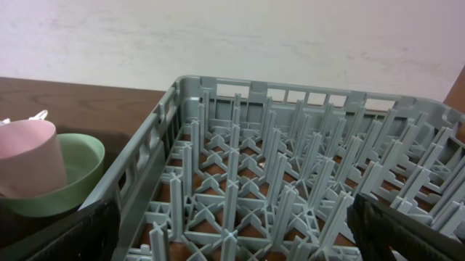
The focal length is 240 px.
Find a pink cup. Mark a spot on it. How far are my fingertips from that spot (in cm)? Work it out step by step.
Where the fingertips would meet: at (229, 215), depth ≈ 9.5 cm
Pink cup: at (33, 170), depth ≈ 23.8 cm
Ahead = object depth - fingertip depth = 23.8 - 9.5 = 14.3 cm
Right of the fingertips ≈ -20.1 cm
Down from the fingertips ≈ 0.7 cm
Distance = √(ahead² + right² + down²) = √(14.3² + (-20.1)² + 0.7²) = 24.7 cm
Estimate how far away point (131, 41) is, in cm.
56.3
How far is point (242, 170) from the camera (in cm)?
36.2
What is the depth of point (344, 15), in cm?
51.3
